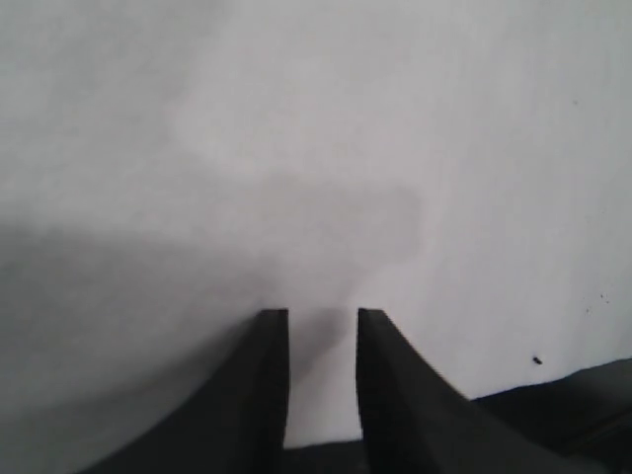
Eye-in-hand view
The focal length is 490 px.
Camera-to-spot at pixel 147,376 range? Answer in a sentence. The camera is 3.9 in from the spot at pixel 147,376.
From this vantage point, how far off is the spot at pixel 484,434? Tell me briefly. Maybe 2.7 in.
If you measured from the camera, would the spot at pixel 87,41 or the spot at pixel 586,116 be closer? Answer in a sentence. The spot at pixel 87,41 is the nearer one.
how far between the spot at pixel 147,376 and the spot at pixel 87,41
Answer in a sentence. I'd say 2.5 in.
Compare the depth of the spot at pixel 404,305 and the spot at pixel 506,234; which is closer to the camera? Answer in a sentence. The spot at pixel 404,305 is in front.
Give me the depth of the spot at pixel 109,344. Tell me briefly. About 3.7 in.
